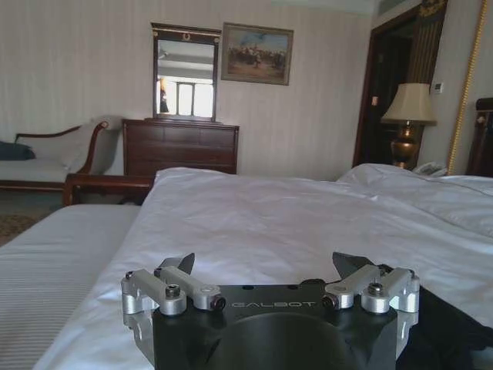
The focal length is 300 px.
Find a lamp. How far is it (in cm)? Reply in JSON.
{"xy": [410, 108], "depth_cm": 239.0}
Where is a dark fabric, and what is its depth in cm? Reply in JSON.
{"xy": [11, 150], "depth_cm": 292.9}
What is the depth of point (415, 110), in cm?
237.5
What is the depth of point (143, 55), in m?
3.234
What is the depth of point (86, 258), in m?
0.962
